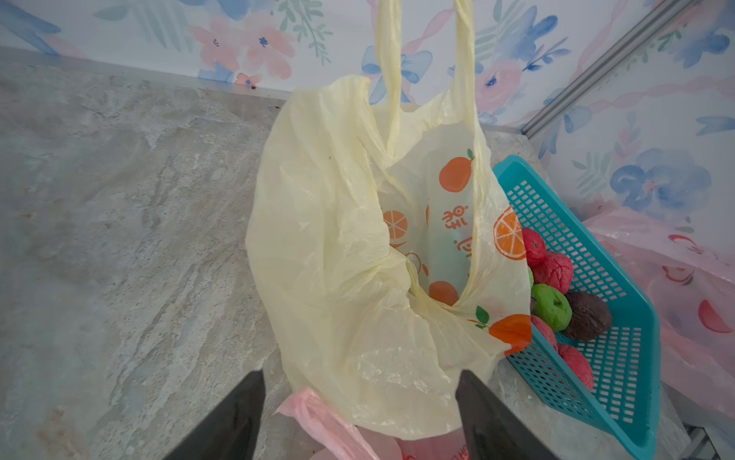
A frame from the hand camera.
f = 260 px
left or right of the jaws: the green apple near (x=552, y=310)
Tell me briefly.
Right.

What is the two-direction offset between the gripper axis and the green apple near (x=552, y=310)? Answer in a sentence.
It's 28.9 cm to the right and 18.5 cm down.

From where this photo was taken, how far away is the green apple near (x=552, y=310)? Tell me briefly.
About 39.0 cm.

